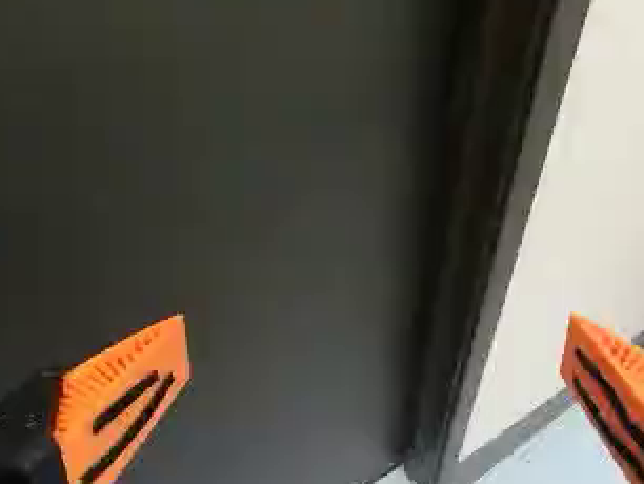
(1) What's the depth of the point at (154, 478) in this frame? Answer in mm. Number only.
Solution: 594
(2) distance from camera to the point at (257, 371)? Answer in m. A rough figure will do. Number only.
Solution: 0.57
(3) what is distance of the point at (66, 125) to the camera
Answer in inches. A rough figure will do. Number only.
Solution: 13
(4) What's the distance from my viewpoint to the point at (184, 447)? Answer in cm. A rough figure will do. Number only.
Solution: 59
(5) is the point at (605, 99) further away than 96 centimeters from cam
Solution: no
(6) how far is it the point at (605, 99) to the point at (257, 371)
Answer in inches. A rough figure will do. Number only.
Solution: 18
